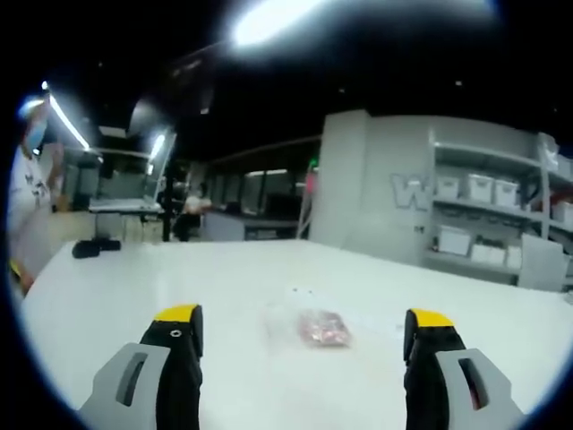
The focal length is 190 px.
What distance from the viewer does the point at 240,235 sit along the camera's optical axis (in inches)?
86.23

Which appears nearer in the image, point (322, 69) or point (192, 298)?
point (192, 298)

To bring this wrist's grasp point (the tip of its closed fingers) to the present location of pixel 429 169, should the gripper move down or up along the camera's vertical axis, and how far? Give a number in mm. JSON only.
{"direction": "up", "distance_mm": 765}

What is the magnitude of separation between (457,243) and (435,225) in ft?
1.56

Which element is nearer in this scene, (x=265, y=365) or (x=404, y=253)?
(x=265, y=365)

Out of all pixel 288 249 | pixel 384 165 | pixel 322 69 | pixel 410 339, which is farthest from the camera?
pixel 384 165

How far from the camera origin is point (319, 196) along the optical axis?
282.2cm

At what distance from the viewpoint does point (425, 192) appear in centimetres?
205.3

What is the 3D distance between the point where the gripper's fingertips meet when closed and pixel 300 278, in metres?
0.38

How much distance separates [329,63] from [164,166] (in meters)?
2.34

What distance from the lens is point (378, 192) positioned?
243.8cm

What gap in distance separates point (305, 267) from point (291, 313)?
297 millimetres

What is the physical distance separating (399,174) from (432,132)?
2.725ft

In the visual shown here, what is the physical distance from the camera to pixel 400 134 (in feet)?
7.36

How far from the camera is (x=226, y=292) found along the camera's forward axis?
0.34 meters

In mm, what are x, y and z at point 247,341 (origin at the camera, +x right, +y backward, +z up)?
(-67, -208, -156)

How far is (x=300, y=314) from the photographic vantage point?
30.3 cm

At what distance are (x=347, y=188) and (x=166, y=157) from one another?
238.5cm

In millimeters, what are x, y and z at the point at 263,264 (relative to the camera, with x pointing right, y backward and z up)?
(-105, -559, -127)

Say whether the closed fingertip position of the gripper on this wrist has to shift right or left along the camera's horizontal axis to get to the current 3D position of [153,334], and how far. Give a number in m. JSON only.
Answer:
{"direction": "left", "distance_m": 0.077}

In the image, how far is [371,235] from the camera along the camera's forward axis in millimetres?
2447

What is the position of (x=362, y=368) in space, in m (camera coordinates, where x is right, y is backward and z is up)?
(0.079, -0.173, -0.180)

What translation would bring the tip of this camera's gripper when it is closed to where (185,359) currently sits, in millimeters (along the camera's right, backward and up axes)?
(-55, 78, 2)

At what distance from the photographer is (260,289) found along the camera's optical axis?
1.254 feet

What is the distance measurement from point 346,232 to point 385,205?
0.66m

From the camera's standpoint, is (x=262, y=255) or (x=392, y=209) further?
(x=392, y=209)

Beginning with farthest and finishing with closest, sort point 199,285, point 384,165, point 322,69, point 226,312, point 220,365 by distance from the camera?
point 384,165 > point 322,69 > point 199,285 > point 226,312 > point 220,365
